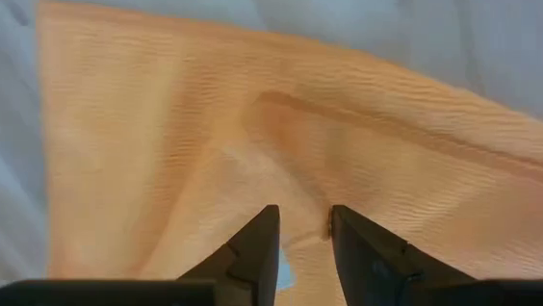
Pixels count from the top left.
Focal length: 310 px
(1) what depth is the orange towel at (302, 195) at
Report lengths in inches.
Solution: It's 4.9 inches away.
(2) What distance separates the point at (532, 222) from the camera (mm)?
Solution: About 119 millimetres.
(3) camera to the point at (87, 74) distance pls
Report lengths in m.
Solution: Estimated at 0.125 metres.
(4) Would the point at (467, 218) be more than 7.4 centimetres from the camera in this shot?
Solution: Yes.
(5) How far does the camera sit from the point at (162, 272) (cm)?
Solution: It's 14.3 centimetres away.
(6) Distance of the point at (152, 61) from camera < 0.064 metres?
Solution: No.
